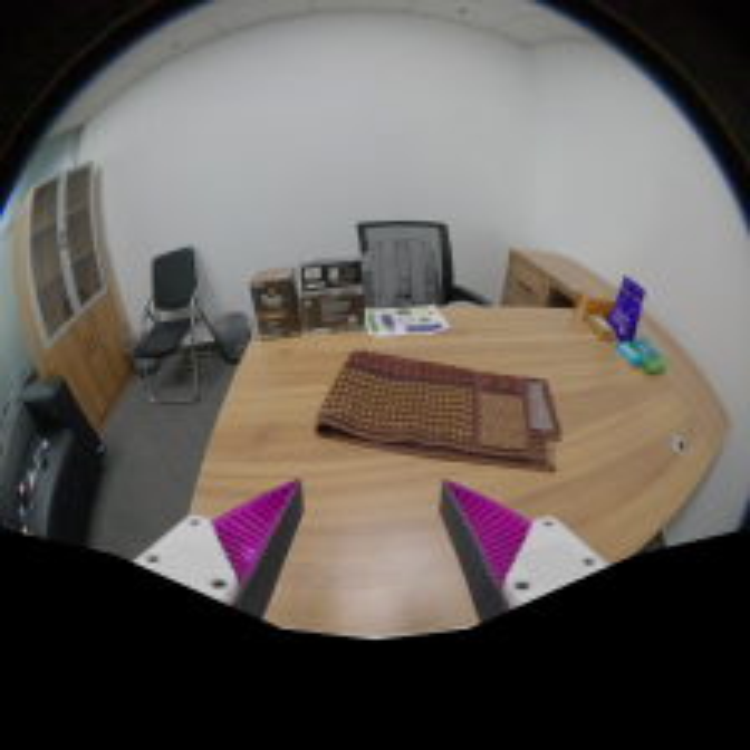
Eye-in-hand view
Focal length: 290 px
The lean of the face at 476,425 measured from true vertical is 86°.
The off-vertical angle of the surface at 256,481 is 90°.
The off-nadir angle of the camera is 51°.
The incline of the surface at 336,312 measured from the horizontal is 87°.
